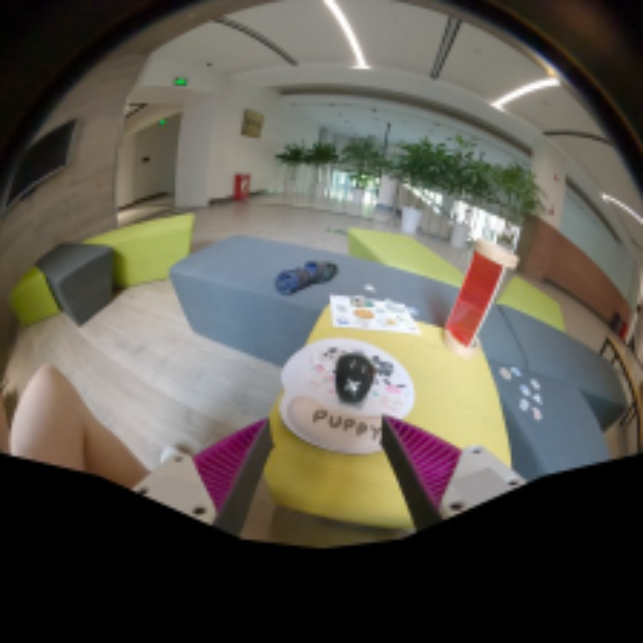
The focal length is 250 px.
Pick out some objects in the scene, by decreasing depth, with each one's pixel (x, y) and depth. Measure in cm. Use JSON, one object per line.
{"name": "green potted plant", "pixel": [294, 153], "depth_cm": 544.0}
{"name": "green potted plant", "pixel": [320, 156], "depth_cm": 537.2}
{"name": "green potted plant", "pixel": [360, 156], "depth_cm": 522.6}
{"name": "red fire extinguisher box", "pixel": [242, 185], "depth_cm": 469.0}
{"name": "green potted plant", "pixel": [417, 167], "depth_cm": 312.2}
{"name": "green potted plant", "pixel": [469, 179], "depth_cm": 295.2}
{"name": "green bench", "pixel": [144, 251], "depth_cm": 128.8}
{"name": "green bench", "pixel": [386, 248], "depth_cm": 128.6}
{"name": "blue rolled cloth", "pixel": [288, 282], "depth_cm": 71.4}
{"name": "red cylindrical container", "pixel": [489, 262], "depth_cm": 41.1}
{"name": "black computer mouse", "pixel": [354, 374], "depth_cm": 36.2}
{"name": "white puppy placemat", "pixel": [311, 409], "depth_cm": 33.4}

